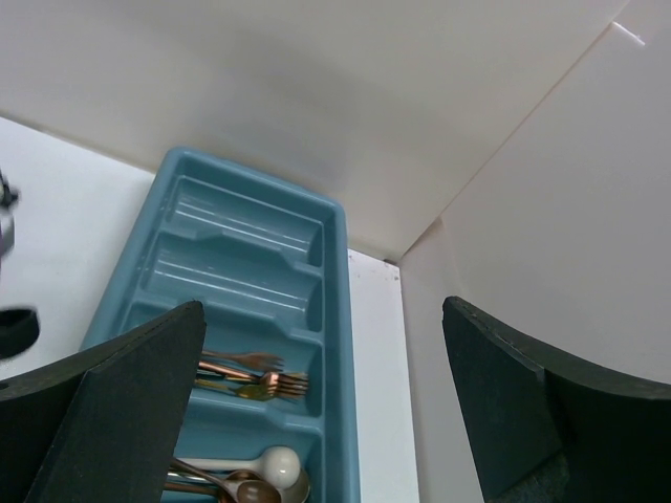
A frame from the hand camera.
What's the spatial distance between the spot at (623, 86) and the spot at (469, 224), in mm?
272
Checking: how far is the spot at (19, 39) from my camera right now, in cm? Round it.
55
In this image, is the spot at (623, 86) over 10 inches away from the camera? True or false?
True.
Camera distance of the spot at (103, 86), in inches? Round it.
23
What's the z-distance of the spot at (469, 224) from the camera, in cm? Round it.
67
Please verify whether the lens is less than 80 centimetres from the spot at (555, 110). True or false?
True.
